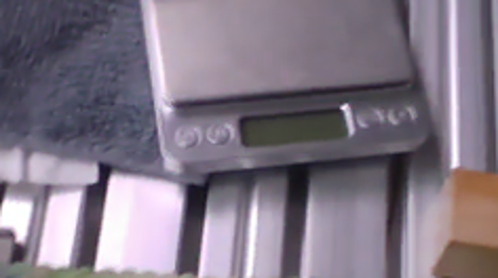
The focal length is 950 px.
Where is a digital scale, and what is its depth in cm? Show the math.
Position in the image: (285, 81)
Endpoints: (148, 43), (400, 16)
Apparent size = sqrt((400 - 148)^2 + (43 - 16)^2) = 253 px
Actual size: about 10.3 cm
Distance = focal length * actual size / apparent size = 950 * 10.3 / 253 = 38.7 cm
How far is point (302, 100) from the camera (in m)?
0.373
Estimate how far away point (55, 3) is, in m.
0.389
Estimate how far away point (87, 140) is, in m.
0.374
